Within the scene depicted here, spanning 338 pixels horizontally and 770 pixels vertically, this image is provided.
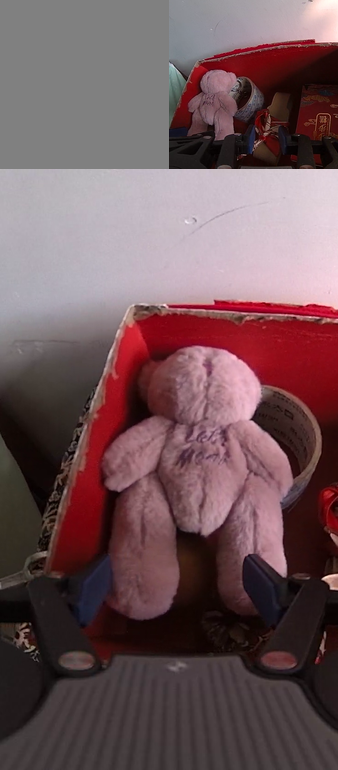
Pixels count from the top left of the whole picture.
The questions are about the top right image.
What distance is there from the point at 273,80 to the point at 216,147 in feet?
0.66

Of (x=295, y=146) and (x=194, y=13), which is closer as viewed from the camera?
(x=295, y=146)

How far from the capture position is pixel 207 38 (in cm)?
32.1

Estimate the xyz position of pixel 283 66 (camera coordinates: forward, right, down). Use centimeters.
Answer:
(22.4, 4.8, -3.0)

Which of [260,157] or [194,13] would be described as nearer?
[260,157]

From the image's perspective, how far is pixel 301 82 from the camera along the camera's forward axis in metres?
0.24

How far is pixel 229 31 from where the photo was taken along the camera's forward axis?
0.28 metres

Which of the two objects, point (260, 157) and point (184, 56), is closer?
point (260, 157)

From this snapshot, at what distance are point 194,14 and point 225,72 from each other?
0.15m

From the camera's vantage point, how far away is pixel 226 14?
24.3 centimetres

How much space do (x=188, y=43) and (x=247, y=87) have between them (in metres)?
0.22

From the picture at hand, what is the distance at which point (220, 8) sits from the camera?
0.767 feet

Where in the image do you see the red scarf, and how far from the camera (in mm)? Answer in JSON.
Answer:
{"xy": [268, 131], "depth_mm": 226}

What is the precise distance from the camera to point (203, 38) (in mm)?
324

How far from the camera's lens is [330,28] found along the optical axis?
197 millimetres

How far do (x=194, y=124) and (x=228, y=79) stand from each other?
11.3 cm

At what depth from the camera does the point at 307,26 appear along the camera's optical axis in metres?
0.21

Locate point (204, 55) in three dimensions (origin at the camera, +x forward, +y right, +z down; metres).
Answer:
(0.392, -0.145, -0.086)
